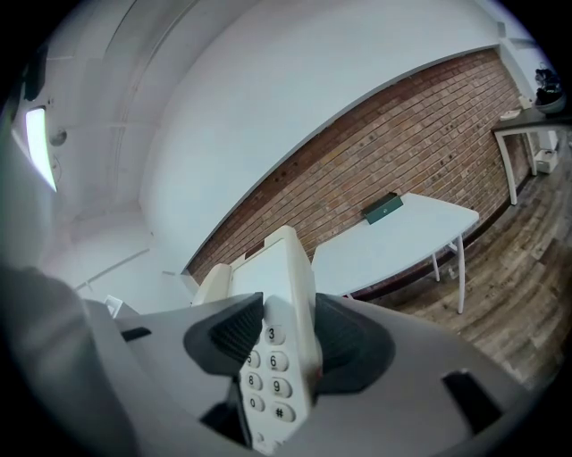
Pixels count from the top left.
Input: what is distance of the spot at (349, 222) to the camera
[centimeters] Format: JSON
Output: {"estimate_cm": 96.7}
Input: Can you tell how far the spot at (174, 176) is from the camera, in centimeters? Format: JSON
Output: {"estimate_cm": 119.0}
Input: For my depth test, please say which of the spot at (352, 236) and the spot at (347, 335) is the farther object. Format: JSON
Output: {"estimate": "spot at (352, 236)"}
